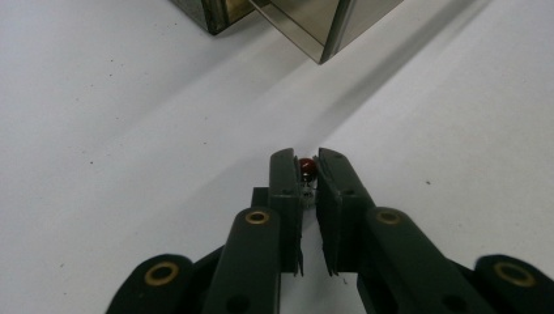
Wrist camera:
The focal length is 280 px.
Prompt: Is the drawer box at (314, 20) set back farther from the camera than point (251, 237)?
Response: Yes.

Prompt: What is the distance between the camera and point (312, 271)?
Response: Approx. 10.3 centimetres.

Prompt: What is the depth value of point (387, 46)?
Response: Approx. 14.8 centimetres.

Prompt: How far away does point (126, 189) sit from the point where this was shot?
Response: Approx. 11.4 centimetres.

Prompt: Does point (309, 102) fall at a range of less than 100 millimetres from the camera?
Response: No.

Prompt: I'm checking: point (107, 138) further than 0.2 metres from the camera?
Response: No.

